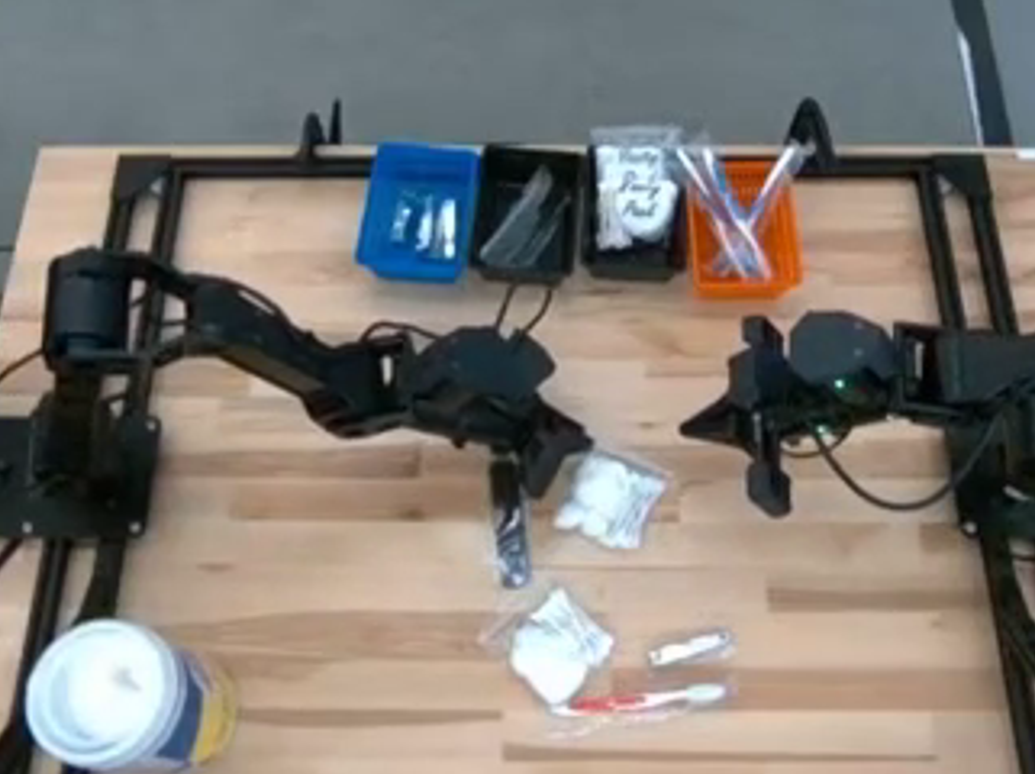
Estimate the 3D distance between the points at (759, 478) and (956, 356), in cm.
18.6
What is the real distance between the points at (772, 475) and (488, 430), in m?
0.259
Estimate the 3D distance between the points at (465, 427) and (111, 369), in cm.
33.3
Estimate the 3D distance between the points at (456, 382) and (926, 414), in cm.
37.9
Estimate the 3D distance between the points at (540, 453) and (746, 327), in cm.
22.3
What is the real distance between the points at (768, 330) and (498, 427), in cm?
26.5
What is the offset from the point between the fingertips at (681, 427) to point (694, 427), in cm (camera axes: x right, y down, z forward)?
0.9, -0.2, -1.9
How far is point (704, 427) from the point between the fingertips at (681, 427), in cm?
3.2
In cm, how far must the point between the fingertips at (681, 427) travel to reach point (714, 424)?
4.2
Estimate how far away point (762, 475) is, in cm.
86.4
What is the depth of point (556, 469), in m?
0.915
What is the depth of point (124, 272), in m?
0.725
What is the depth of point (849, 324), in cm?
80.5
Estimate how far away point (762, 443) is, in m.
0.896
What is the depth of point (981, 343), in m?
0.808
